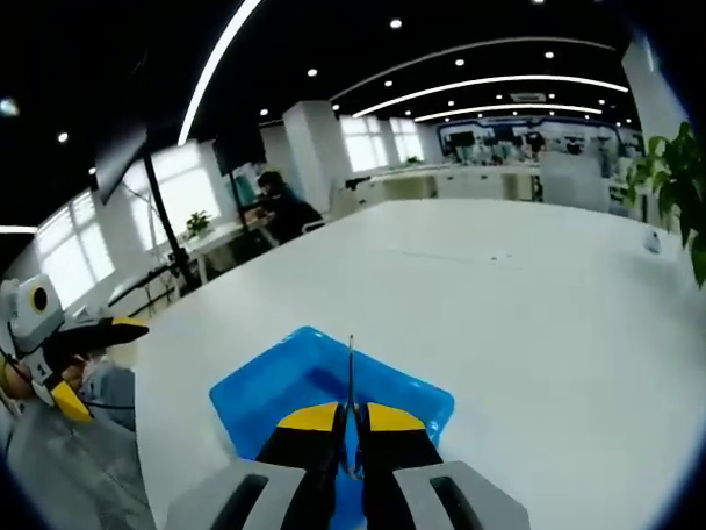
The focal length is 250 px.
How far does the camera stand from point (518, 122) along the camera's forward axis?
3.621 m

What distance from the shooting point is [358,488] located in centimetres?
11.6

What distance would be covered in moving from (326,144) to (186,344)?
3.997 m

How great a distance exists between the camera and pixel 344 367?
0.206 metres

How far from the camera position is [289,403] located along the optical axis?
0.675 ft

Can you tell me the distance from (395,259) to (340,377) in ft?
1.028

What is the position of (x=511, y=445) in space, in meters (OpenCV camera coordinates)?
(0.120, 0.131, 0.116)

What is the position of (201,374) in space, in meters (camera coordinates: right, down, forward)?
(-0.214, 0.150, 0.271)

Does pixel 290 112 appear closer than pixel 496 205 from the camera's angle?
No

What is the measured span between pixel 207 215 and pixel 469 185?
313.4cm

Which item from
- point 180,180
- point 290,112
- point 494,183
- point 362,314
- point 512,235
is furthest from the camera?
point 290,112

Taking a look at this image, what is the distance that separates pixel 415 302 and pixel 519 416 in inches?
8.43

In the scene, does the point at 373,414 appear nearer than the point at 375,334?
Yes

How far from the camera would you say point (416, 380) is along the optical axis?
0.147 meters

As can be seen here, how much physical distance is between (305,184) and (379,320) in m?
4.100

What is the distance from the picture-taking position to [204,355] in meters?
0.316

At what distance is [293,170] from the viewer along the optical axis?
4.340 m

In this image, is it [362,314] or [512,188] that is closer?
[362,314]

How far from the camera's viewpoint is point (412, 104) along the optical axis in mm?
4843

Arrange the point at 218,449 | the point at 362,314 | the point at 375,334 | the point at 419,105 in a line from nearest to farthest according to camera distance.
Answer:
the point at 218,449 < the point at 375,334 < the point at 362,314 < the point at 419,105

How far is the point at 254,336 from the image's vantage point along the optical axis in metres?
0.339

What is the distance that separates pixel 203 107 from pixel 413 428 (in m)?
4.085

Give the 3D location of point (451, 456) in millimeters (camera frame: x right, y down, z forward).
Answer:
(73, 138, 128)
